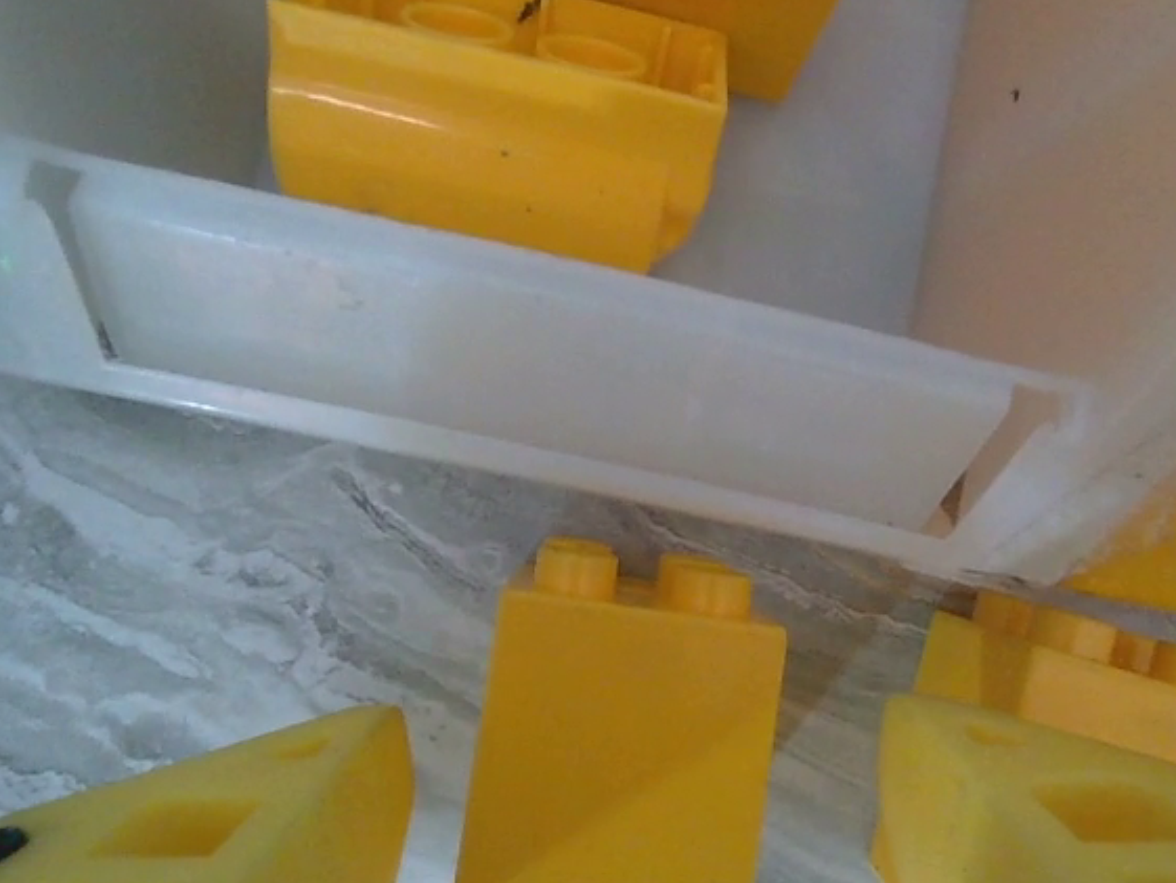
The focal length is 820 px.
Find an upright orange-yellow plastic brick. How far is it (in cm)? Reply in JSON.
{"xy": [629, 745], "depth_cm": 8.8}
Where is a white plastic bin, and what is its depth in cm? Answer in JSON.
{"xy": [529, 378], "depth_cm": 8.2}
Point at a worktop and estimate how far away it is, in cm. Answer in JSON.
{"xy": [172, 556], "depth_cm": 11.5}
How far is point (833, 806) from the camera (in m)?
0.119
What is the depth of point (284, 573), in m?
0.116
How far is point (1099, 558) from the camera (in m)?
0.087
